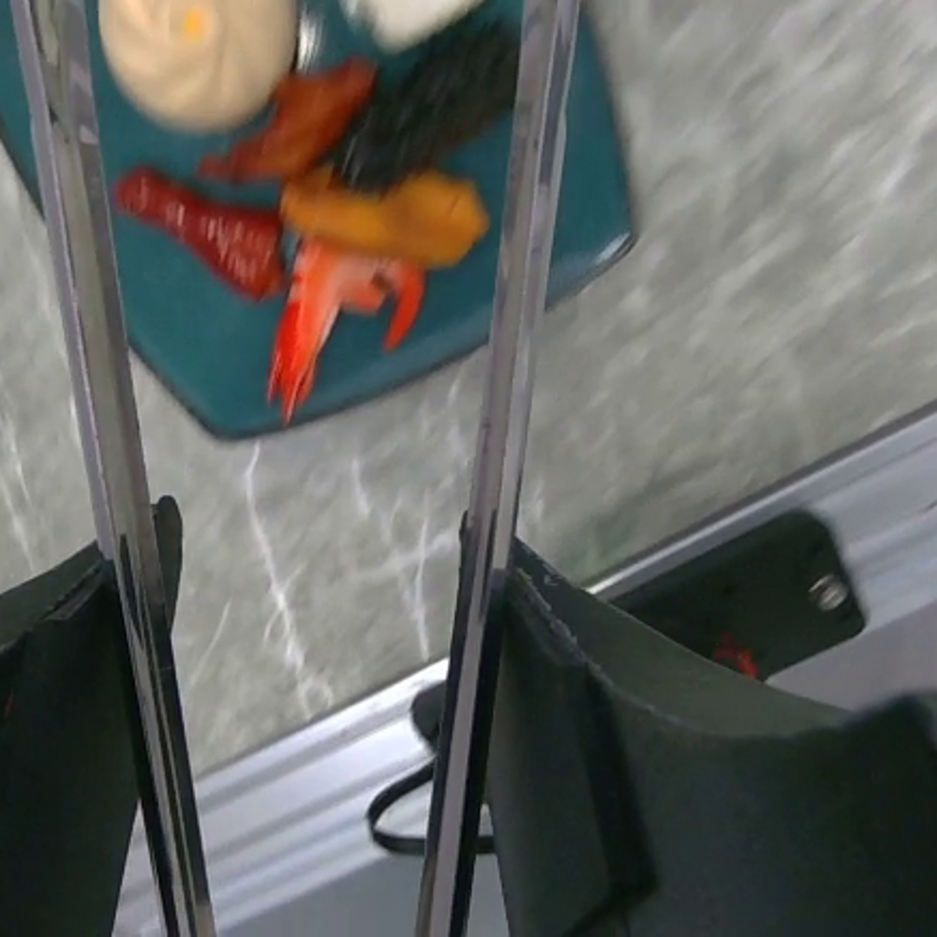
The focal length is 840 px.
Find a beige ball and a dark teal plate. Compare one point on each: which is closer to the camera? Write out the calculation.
Beige ball: at (196, 3), depth ~ 23.3 cm
Dark teal plate: at (200, 337), depth ~ 29.6 cm
Depths: 23.3 < 29.6
Closer: beige ball
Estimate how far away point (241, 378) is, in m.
0.300
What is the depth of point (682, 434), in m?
0.341
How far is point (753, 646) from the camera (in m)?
0.372
